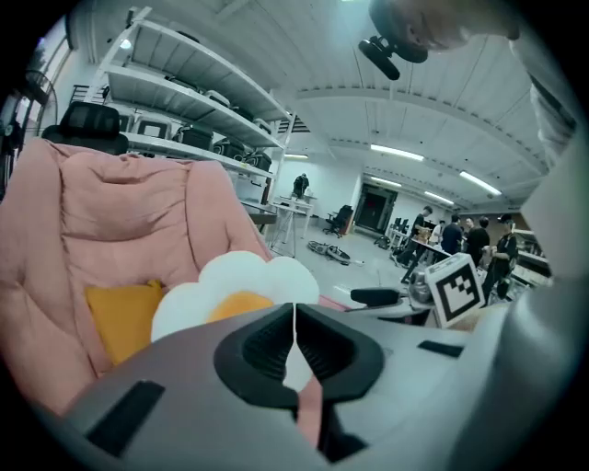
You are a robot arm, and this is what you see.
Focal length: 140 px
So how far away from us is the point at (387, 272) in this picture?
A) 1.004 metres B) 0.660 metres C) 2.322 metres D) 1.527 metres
C
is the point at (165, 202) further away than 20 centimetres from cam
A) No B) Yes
B
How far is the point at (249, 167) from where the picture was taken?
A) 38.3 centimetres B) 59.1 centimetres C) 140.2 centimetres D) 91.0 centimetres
C
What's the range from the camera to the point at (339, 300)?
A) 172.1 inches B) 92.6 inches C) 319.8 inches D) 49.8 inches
D
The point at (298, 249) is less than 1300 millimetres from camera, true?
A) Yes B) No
B
